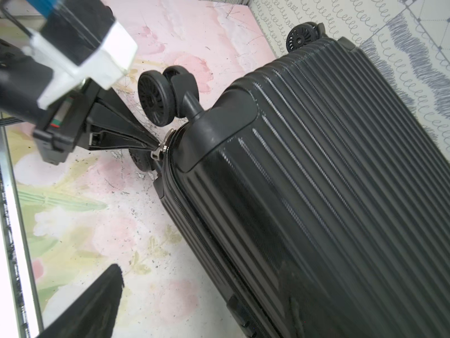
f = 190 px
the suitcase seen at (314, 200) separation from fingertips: 12.2 cm
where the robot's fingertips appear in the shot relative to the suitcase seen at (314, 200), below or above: below
